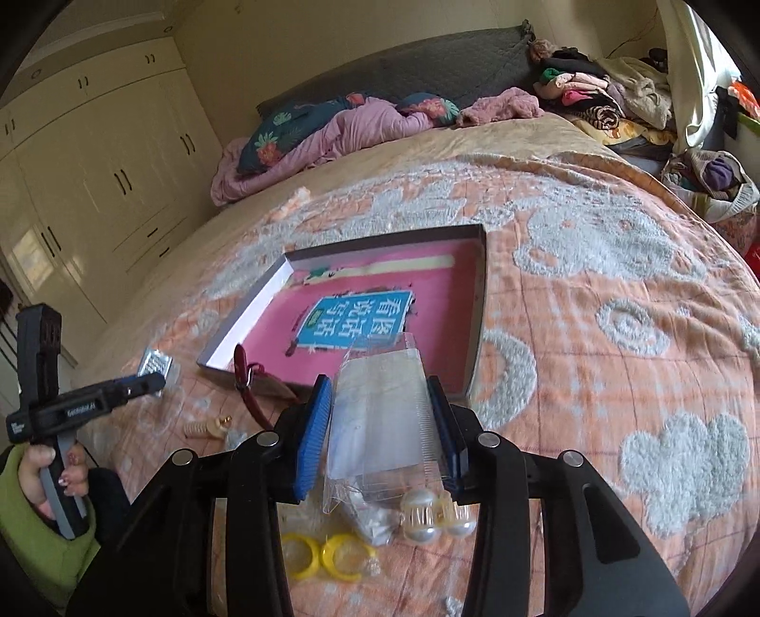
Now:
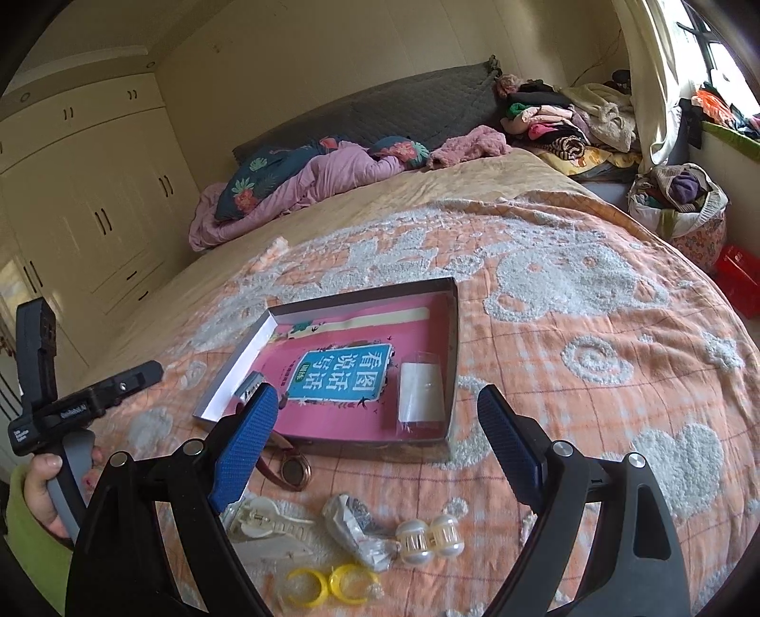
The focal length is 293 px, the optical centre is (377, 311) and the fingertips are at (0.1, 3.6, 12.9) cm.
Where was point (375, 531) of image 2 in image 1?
[377, 498]
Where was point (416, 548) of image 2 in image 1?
[421, 523]
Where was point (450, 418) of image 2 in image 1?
[472, 374]
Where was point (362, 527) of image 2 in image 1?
[363, 492]
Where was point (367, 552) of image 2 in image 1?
[366, 523]
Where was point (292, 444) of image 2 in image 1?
[295, 393]
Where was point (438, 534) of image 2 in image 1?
[448, 508]
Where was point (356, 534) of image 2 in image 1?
[356, 500]
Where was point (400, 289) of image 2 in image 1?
[424, 234]
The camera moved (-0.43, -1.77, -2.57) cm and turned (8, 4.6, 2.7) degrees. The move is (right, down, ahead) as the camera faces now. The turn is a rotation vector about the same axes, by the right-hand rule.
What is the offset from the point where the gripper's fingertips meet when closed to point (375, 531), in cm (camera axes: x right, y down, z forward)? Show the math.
In image 1: (377, 498)
Lens distortion: too large to triangulate
Estimated depth ~ 16.9 cm
Right of the camera ~ -0.2 cm
Down from the camera ~ 16.0 cm
From the fingertips = (right, down, depth) - fingertips = (-0.2, 16.0, 16.9) - (0.1, 3.6, 12.9) = (-0.3, 12.4, 4.0) cm
Is that point where the fingertips would close? no
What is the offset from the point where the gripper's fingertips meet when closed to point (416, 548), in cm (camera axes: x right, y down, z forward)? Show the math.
In image 1: (421, 523)
Lens distortion: too large to triangulate
Estimated depth ~ 13.9 cm
Right of the camera ~ 2.5 cm
Down from the camera ~ 15.0 cm
From the fingertips = (right, down, depth) - fingertips = (2.5, 15.0, 13.9) - (0.1, 3.6, 12.9) = (2.4, 11.4, 1.0) cm
Is that point where the fingertips would close? no
